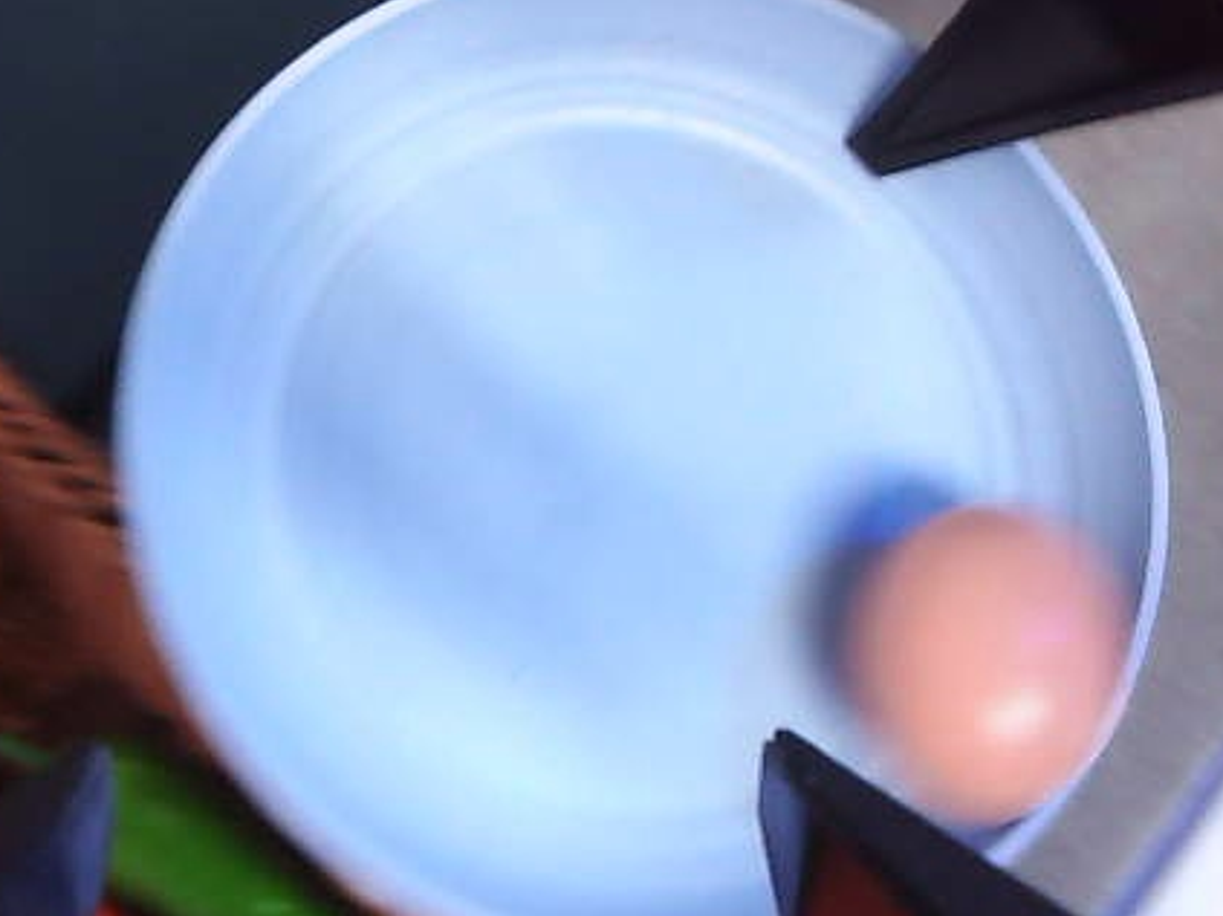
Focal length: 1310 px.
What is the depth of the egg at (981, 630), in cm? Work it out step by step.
True size ≈ 5.0 cm
Edge pixels: (923, 523), (1064, 782)
Size in pixels = √((1064 - 923)² + (782 - 523)²) = 295 px
Distance from the camera = focal length × true size / size in pixels = 1310 × 5.0 / 295 = 22.2 cm
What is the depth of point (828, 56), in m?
0.253
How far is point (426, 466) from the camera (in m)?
0.263
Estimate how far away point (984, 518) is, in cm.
24.2
